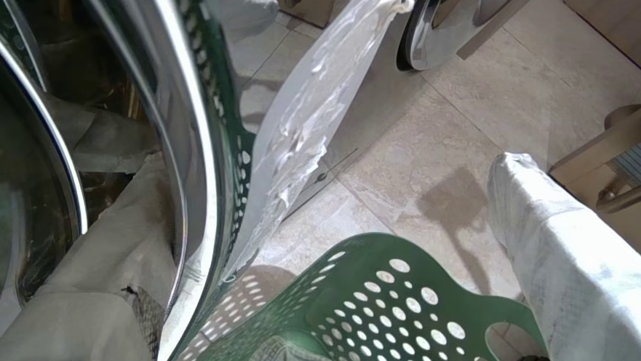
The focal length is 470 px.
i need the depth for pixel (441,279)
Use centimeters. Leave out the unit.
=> 43.0
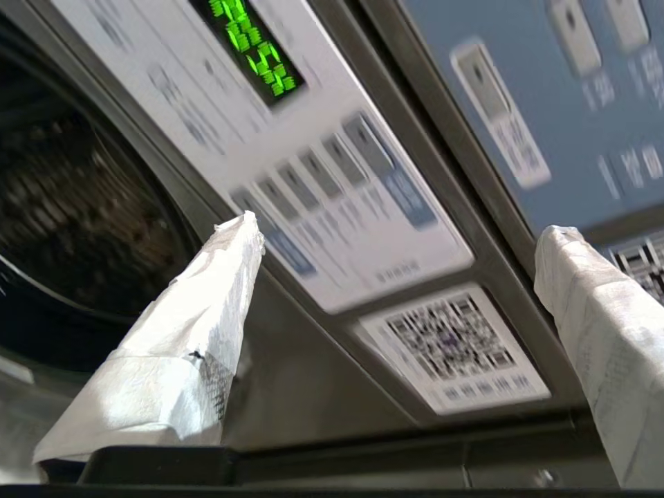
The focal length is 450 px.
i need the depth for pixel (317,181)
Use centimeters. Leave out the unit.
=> 21.0
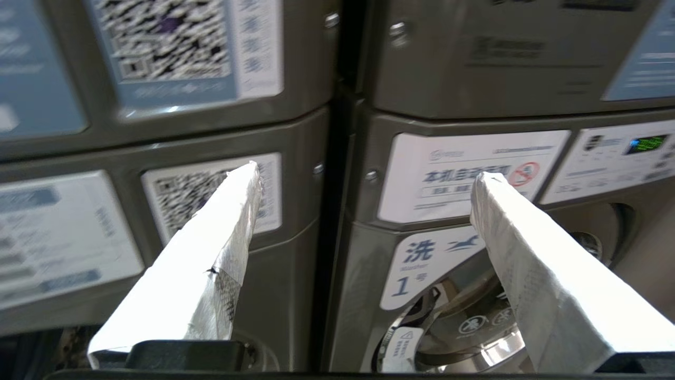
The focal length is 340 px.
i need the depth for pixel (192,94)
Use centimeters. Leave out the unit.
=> 20.8
